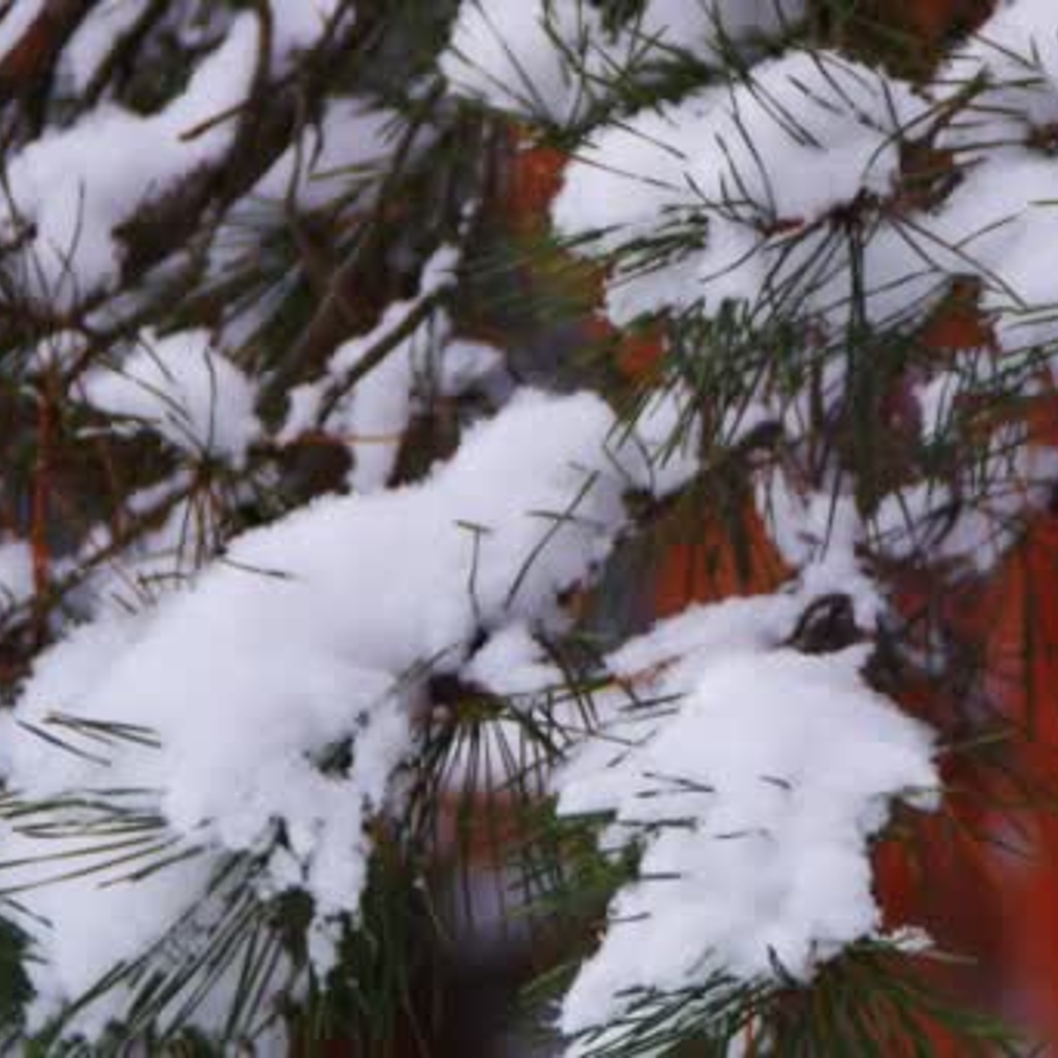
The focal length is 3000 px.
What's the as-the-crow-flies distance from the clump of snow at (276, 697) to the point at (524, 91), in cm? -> 20.0 cm
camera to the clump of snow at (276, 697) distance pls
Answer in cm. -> 82.1 cm
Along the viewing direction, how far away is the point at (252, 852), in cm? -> 80.7 cm
